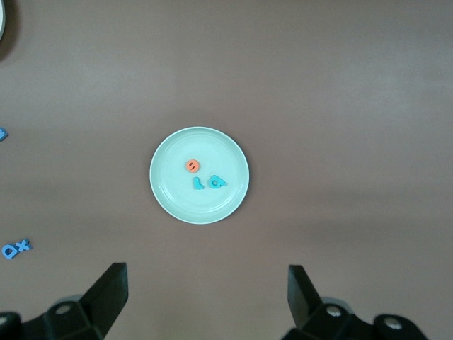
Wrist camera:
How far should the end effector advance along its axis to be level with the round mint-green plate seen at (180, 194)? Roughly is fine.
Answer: 41 centimeters from the fingertips.
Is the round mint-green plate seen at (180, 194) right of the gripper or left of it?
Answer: It's left for the round mint-green plate seen at (180, 194).
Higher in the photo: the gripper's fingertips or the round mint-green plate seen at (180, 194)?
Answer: In the photo, the round mint-green plate seen at (180, 194) appears higher than the gripper's fingertips.
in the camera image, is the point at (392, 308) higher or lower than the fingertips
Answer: The point at (392, 308) is lower in the camera image.
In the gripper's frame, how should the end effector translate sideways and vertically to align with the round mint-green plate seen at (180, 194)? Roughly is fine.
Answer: The in-plane displacement from the gripper axis to the round mint-green plate seen at (180, 194) amounts to 9 centimeters left and 4 centimeters down.
